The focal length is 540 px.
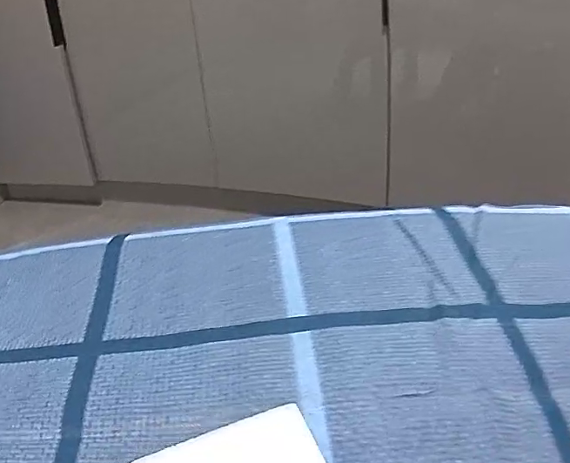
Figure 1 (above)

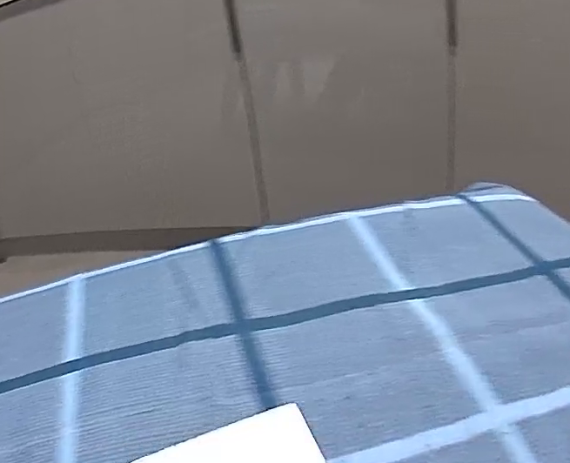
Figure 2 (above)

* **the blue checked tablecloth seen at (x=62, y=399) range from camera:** 27.0 centimeters.
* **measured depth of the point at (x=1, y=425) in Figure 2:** 25.7 centimeters.
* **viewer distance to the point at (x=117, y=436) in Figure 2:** 24.3 centimeters.
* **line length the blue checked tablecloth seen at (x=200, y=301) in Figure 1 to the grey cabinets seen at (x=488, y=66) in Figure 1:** 92.7 centimeters.
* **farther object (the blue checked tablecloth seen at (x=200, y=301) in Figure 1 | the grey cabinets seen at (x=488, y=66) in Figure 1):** The grey cabinets.
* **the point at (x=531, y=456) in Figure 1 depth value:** 18.5 centimeters.
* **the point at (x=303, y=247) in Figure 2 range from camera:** 38.0 centimeters.
